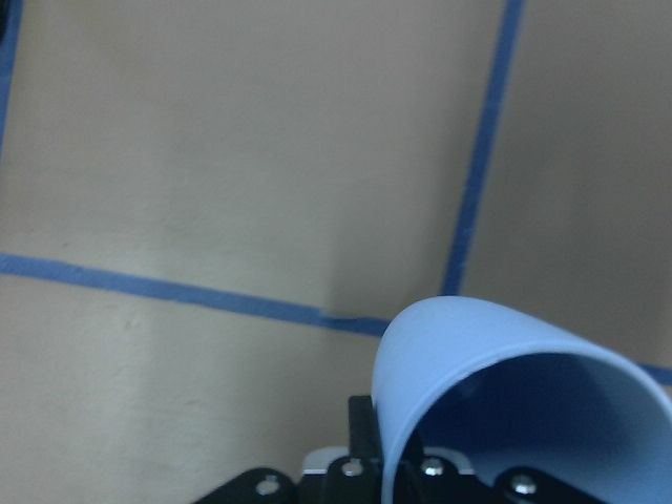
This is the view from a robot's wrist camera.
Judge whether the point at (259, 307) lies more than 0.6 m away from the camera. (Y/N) N
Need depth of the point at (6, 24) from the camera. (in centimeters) roughly 26.1 cm
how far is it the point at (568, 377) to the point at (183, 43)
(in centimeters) roughly 24.9 cm
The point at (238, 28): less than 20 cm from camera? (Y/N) N
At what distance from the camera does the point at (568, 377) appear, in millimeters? roughly 171 mm
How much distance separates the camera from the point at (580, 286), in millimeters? roughly 282 mm
